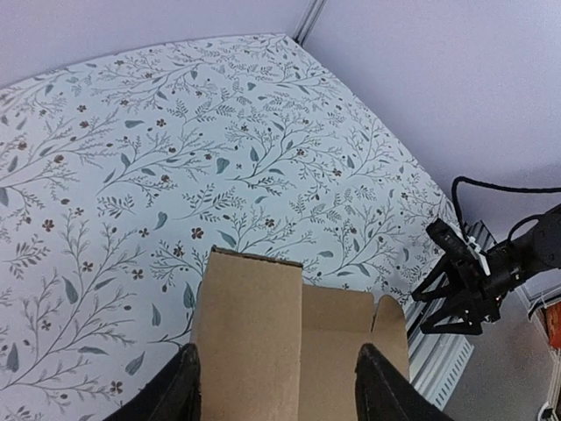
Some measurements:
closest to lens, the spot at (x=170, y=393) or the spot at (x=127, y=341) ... The spot at (x=170, y=393)
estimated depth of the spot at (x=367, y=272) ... 43.9 centimeters
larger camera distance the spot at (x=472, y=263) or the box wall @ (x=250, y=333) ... The spot at (x=472, y=263)
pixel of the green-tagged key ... Not in frame
